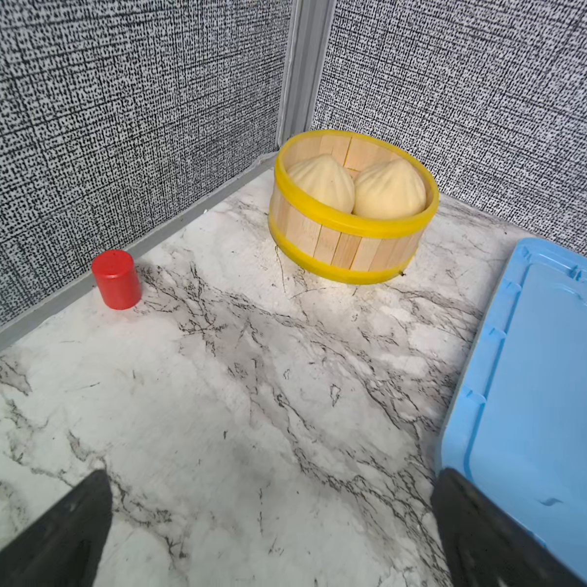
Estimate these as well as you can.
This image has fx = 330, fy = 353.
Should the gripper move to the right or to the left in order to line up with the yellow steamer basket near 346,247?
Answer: right
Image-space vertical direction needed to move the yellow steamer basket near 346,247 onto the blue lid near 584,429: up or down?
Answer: down
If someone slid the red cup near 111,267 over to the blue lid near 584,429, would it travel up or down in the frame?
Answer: down
